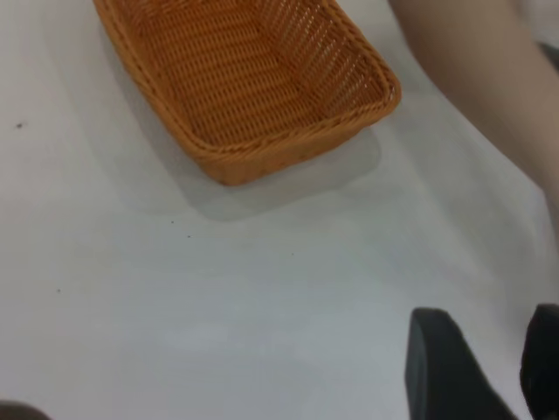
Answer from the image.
From the spot at pixel 274,178 to the basket seen at 253,79 it is 11.8 centimetres.
The segment joining the spot at pixel 218,36 and the spot at pixel 129,310 has a length of 31.2 centimetres.
The depth of the basket seen at 253,79 is 55.1 centimetres.
Measured point to point, the spot at pixel 236,87 and the spot at pixel 100,206 are 18.3 centimetres apart.
